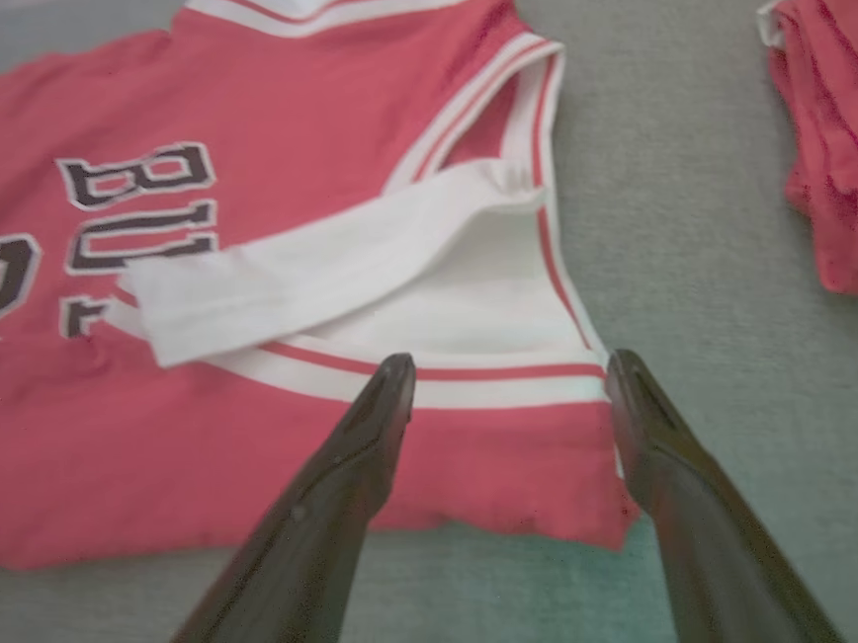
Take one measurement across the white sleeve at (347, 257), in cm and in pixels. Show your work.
True size ~ 13.0 cm
Edges: (141, 318), (543, 200)
Size in the image = sqrt((543 - 141)**2 + (318 - 200)**2) = 419 px
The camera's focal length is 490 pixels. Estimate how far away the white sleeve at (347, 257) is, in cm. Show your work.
Depth = focal length * true size / size in the image = 490 * 13.0 / 419 = 15.2 cm
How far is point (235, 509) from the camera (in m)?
0.139
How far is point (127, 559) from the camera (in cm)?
14.8
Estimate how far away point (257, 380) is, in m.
0.150
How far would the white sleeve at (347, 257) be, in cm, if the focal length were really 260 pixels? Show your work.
Depth = focal length * true size / size in the image = 260 * 13.0 / 419 = 8.1 cm
